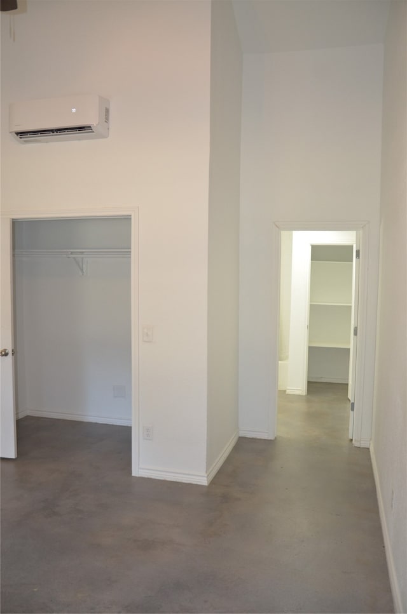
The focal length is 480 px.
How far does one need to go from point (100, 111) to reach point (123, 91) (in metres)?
0.27

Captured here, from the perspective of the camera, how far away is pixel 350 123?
4328 mm

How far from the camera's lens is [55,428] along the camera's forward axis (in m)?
4.79

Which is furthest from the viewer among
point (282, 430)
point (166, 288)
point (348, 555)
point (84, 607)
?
point (282, 430)

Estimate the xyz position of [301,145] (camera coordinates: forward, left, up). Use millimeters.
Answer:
(4430, -908, 1502)

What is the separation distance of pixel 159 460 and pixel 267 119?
10.5 feet

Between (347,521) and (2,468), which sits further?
(2,468)

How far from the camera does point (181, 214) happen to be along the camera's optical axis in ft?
11.3

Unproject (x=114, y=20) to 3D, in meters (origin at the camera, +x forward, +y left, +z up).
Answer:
(3.54, 0.66, 2.14)

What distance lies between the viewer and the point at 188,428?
3545mm

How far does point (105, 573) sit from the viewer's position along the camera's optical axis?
2480 mm

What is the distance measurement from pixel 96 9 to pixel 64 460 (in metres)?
3.56

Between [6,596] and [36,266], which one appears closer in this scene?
[6,596]

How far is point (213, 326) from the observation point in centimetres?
366

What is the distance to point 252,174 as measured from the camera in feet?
14.9

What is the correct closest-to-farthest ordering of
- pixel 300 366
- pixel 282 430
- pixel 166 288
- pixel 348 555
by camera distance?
pixel 348 555
pixel 166 288
pixel 282 430
pixel 300 366

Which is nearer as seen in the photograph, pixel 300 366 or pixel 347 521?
pixel 347 521

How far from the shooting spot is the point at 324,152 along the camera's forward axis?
439 cm

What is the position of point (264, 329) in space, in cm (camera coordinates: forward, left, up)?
(457, -59, -22)

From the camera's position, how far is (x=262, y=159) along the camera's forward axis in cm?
450

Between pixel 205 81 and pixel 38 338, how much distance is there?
316 cm

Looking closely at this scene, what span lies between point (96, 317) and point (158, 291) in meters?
1.61

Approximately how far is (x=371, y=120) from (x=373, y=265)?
4.30 ft
